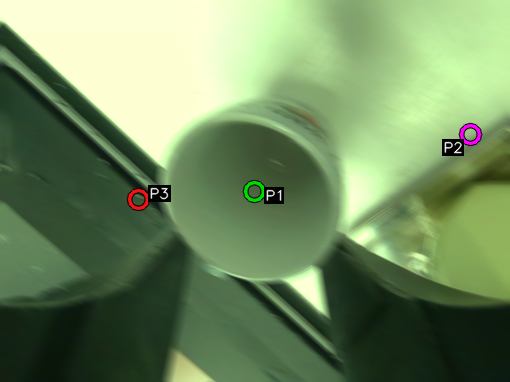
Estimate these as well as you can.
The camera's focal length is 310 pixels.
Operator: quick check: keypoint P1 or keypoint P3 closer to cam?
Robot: Keypoint P1
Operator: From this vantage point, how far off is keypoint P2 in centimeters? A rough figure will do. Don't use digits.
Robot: Sixteen centimetres
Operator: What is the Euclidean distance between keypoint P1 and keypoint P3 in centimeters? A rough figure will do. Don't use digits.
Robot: Thirteen centimetres
